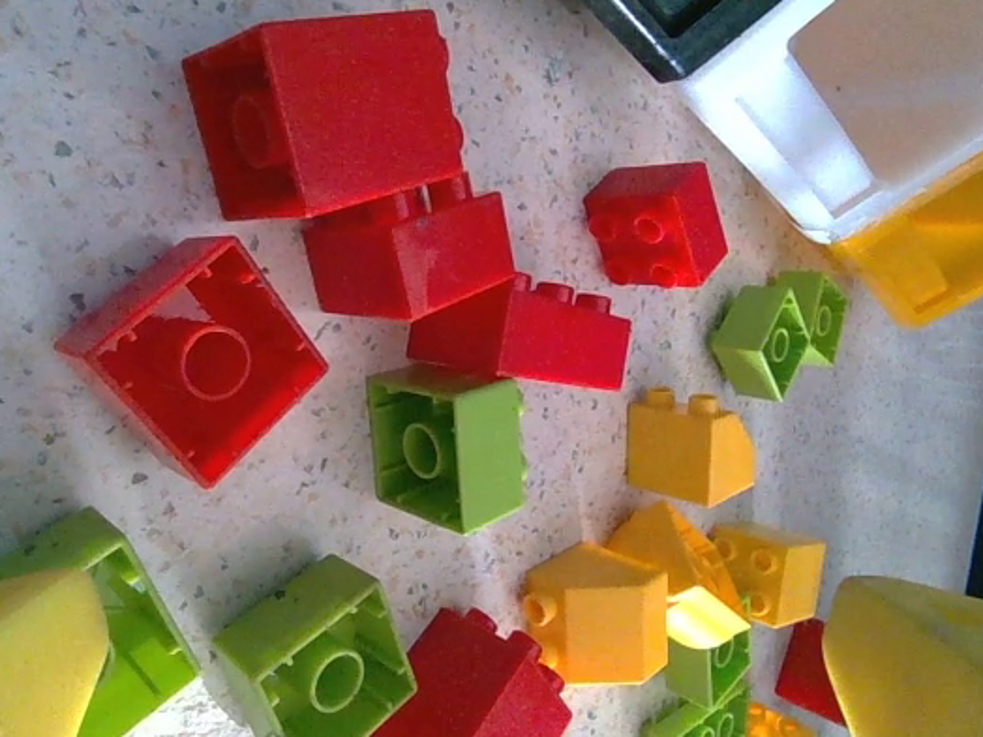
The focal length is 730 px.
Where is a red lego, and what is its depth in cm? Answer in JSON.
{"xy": [196, 347], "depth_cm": 12.7}
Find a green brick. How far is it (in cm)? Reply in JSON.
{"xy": [316, 666], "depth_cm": 14.6}
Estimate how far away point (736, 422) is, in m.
0.24
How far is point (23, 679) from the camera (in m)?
0.08
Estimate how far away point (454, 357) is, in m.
0.17
